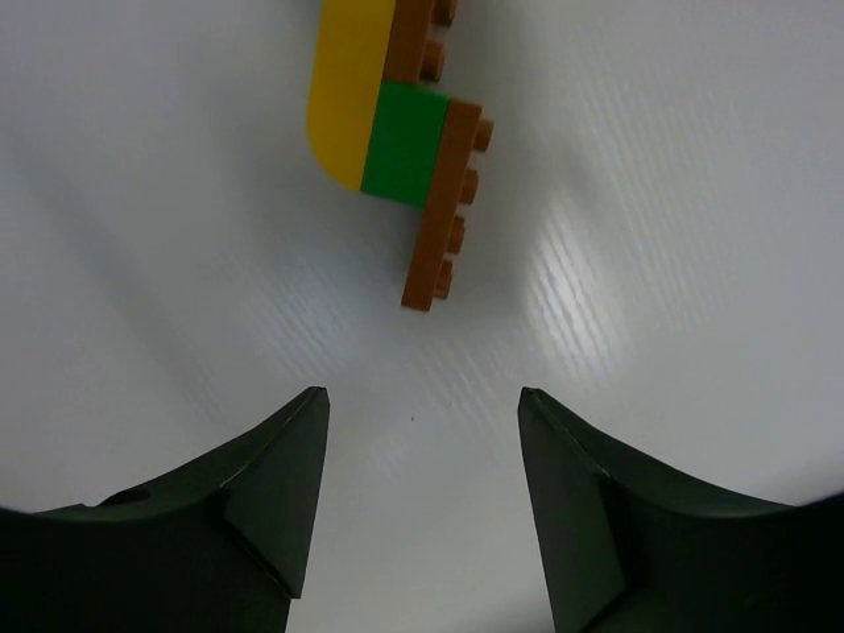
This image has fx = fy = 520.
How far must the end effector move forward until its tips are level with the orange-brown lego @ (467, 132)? 2 inches
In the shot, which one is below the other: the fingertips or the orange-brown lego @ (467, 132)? the fingertips
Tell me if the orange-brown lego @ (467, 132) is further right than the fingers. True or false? true
